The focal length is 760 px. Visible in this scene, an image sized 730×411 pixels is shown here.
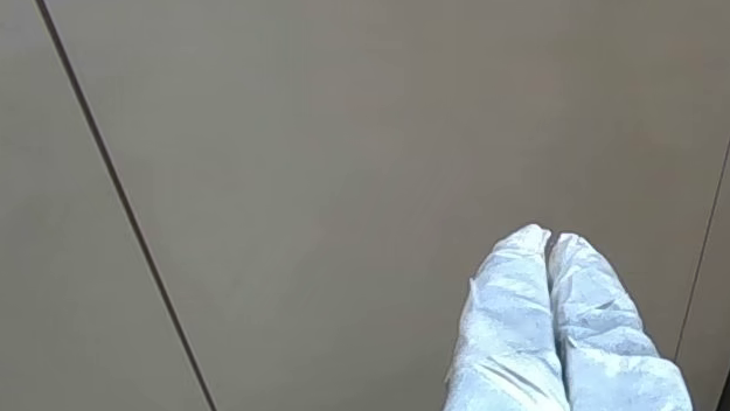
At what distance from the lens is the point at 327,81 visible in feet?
1.674

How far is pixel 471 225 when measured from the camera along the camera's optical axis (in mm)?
597

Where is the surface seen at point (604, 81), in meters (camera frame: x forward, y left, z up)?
(0.521, -0.163, 0.086)

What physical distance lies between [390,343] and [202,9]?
32.9 cm

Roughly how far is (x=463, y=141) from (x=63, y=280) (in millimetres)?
314

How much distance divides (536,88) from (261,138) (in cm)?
18.8

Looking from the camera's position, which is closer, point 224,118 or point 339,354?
point 224,118

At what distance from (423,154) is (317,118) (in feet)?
0.258

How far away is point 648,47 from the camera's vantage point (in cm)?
50.5

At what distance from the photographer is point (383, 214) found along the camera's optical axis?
1.918ft

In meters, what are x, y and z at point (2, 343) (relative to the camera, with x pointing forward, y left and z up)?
(0.642, 0.283, -0.111)

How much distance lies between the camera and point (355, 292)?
63.4cm

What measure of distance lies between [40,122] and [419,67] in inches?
9.37

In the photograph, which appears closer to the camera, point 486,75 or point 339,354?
point 486,75

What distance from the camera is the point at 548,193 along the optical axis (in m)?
0.581

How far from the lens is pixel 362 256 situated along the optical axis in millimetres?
610

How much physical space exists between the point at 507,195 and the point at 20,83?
32.5cm

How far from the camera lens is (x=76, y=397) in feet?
2.270

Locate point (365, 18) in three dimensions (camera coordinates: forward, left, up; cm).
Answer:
(48.4, -0.2, 11.2)

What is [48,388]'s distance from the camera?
0.682 meters

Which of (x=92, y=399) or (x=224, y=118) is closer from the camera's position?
(x=224, y=118)
